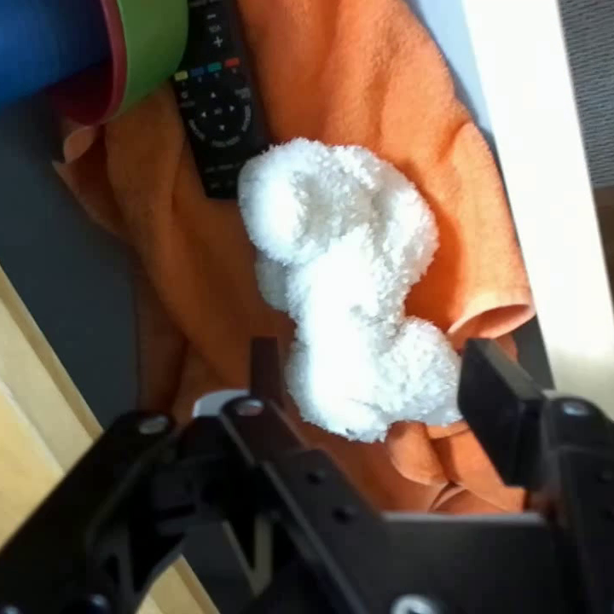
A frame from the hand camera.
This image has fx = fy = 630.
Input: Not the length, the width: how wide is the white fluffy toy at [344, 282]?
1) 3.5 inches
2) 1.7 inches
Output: 1)
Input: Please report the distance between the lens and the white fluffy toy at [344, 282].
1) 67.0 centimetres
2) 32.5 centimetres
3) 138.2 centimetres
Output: 2)
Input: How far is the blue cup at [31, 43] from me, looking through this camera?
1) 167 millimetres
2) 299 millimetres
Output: 2)
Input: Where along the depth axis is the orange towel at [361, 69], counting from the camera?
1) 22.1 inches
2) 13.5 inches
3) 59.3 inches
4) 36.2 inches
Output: 2)
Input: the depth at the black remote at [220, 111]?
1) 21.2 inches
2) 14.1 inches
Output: 2)
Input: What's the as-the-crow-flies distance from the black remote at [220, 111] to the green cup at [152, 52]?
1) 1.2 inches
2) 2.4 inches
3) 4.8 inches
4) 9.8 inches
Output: 2)
